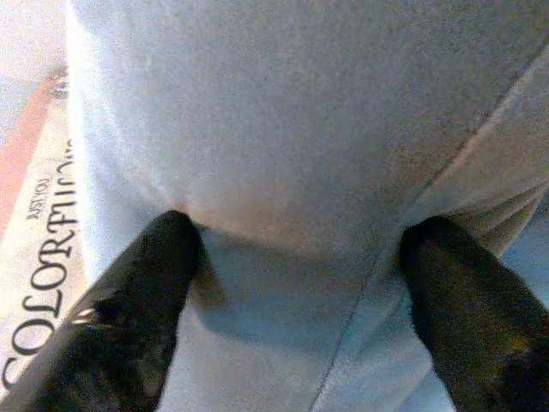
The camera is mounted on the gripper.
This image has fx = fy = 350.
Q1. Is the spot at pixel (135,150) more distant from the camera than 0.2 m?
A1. No.

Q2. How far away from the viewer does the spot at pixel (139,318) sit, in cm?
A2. 7

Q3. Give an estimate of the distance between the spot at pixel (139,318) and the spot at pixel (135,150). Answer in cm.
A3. 4

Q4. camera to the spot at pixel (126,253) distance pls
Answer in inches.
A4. 3

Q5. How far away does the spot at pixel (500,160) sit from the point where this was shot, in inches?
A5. 3

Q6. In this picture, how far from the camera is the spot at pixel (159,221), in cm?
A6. 8

